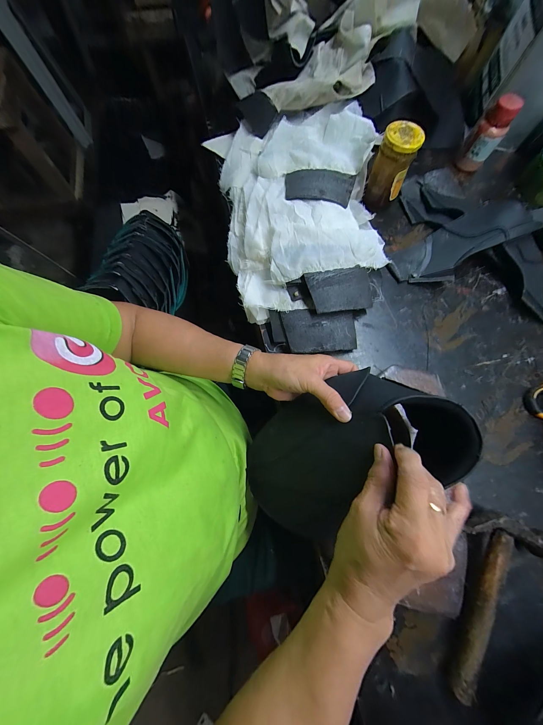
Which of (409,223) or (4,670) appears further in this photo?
(409,223)

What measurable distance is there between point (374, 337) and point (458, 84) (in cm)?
56.3

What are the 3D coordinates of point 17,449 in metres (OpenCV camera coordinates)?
(-0.149, 0.051, 0.143)

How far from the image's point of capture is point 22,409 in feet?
0.491

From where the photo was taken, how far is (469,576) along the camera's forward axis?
0.280 m

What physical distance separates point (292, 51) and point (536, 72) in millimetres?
399

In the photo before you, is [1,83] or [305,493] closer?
[305,493]

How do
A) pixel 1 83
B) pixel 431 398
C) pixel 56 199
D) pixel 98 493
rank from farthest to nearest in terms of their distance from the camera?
pixel 56 199
pixel 1 83
pixel 431 398
pixel 98 493

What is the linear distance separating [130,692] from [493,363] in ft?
1.701

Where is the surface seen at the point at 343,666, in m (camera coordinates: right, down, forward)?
(0.053, 0.224, 0.181)

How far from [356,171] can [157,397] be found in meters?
0.459

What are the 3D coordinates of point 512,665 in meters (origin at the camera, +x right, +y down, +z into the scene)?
(0.263, 0.331, 0.267)

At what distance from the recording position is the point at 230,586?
372 millimetres

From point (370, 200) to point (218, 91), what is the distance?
1.464 ft

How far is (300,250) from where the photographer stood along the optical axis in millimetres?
359

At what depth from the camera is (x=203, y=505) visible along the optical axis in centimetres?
24.1

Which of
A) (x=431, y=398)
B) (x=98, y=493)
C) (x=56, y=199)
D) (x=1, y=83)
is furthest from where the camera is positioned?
(x=56, y=199)

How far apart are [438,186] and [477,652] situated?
2.170 feet

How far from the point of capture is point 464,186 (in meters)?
0.477

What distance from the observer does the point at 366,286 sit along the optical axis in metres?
0.371

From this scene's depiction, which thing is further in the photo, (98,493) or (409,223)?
(409,223)

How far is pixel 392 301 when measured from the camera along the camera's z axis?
39.5 cm

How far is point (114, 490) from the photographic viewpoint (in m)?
0.176
